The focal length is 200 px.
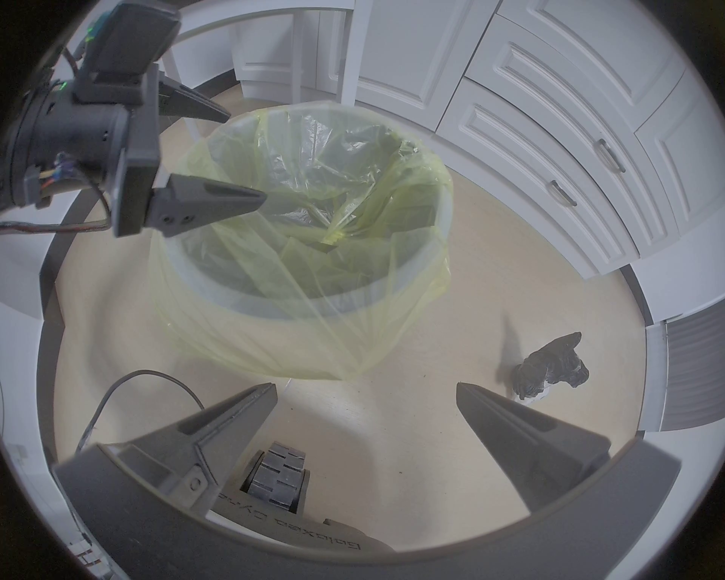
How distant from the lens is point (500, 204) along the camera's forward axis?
517 millimetres

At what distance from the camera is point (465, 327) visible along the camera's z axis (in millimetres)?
372

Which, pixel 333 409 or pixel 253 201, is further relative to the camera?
pixel 333 409

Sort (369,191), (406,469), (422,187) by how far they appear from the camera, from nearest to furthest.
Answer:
(422,187), (369,191), (406,469)

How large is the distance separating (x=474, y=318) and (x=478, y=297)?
0.050 m

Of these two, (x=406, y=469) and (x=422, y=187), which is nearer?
(x=422, y=187)

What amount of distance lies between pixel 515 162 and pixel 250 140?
0.612 metres

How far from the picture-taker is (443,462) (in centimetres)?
28.4

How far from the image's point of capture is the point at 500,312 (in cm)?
39.7

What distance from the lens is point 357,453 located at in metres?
0.273

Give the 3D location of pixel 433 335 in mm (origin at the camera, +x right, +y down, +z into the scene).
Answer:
(137, 86, 356)

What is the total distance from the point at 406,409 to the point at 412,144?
380 mm

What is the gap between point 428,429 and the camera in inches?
11.88

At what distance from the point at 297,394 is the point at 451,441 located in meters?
0.303

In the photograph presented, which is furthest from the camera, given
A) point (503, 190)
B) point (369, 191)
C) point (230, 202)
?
point (503, 190)

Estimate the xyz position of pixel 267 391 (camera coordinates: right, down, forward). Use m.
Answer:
(-0.045, 0.047, 0.080)

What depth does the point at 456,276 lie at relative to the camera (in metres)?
0.404

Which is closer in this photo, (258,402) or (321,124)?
(258,402)

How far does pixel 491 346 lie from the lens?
1.208ft

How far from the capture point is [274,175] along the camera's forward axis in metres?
0.182

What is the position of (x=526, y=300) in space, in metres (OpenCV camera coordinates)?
(0.433, 0.027, 0.423)

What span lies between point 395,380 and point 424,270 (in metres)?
0.265
